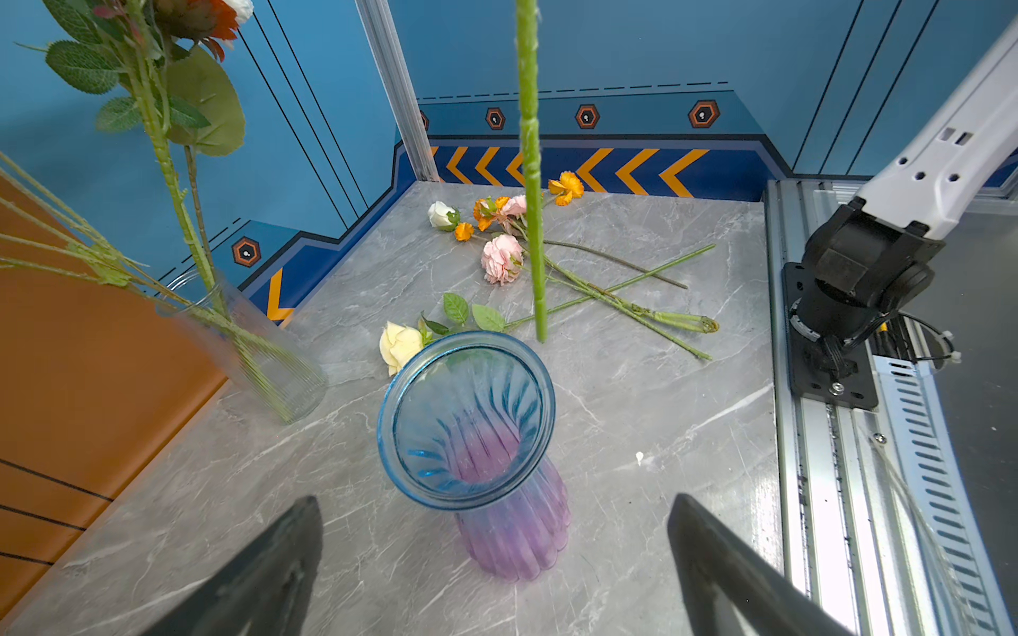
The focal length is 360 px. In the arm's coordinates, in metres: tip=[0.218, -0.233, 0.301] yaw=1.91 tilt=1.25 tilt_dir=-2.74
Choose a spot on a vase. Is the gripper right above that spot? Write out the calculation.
Vase: at (468, 405)
Going straight down, the gripper lands at: (559, 632)
Offset right in the picture ≈ -0.037 m
Offset up in the picture ≈ 0.097 m
Picture right, in the arm's axes = (cos(yaw), sin(yaw)) = (cos(1.91), sin(1.91)) = (-0.333, 0.943)
Picture up, in the arm's axes = (-sin(yaw), cos(yaw)) = (-0.943, -0.333)
Move = offset right × picture right + offset up × picture up = -0.037 × (-0.333, 0.943) + 0.097 × (-0.943, -0.333) = (-0.079, -0.067) m
New position = tip + move = (0.218, -0.233) + (-0.079, -0.067) = (0.139, -0.300) m
Distance to move = √((-0.079)² + (-0.067)²) = 0.104 m
Lined up (within 0.02 m)? 0.104 ≥ 0.02, so no
